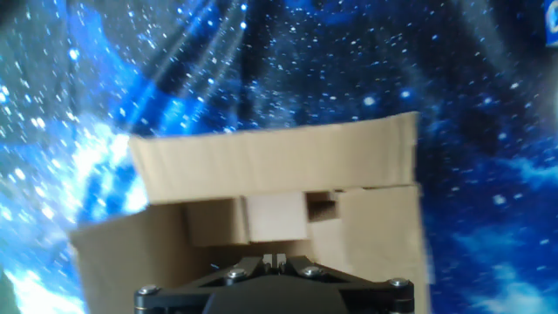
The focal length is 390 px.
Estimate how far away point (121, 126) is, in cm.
44.9
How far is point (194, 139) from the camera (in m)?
0.27
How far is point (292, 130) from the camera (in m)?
0.27
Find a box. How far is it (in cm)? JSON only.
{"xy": [239, 215], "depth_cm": 38.0}
